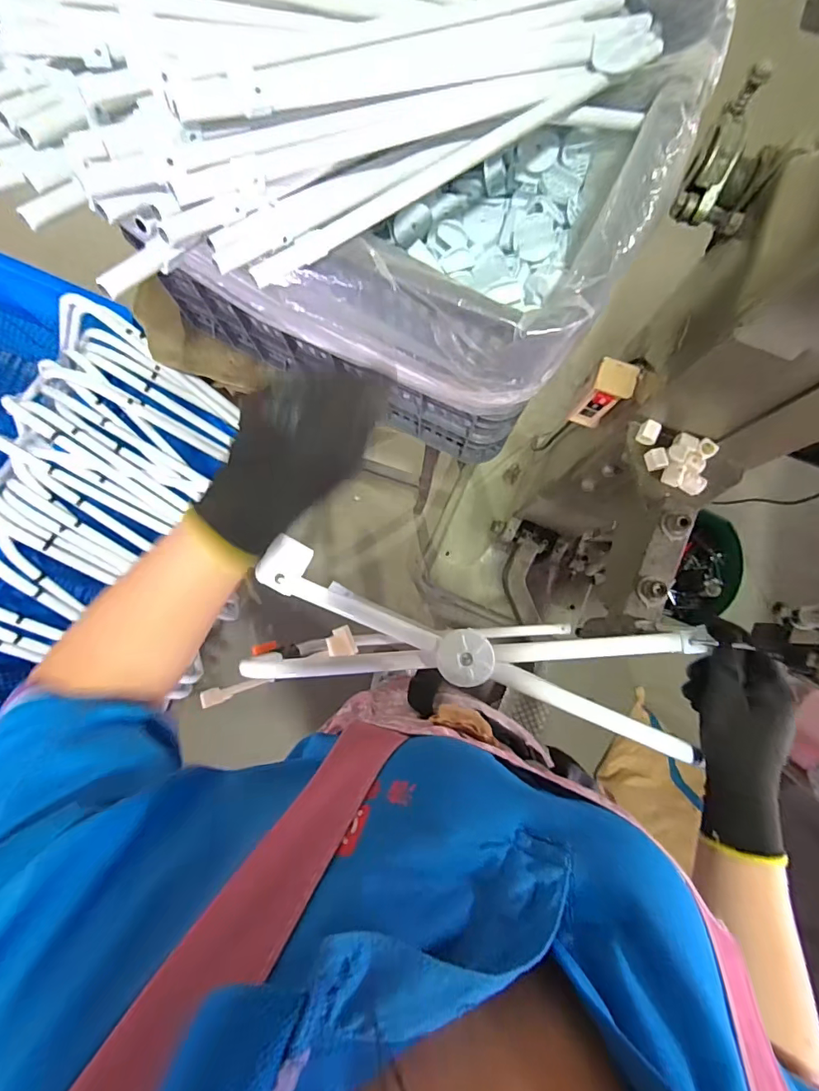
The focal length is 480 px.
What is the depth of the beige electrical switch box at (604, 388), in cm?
65.6
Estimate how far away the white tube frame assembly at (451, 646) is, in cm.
41.8
